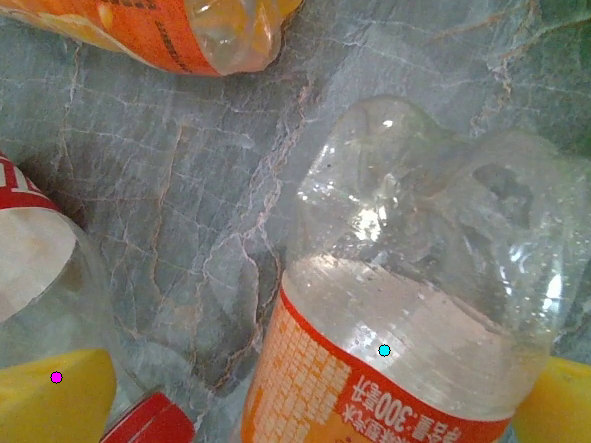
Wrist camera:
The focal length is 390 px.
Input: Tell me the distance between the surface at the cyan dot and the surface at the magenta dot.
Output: 63mm
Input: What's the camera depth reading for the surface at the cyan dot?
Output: 71mm
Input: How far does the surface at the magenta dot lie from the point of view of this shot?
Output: 76mm
